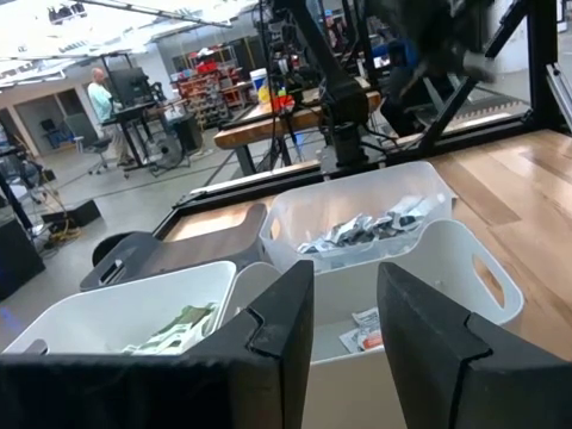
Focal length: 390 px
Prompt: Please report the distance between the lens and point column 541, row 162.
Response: 0.6 m

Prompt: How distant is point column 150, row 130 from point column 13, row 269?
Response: 2.1 m

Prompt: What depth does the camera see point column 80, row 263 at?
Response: 3.0 m

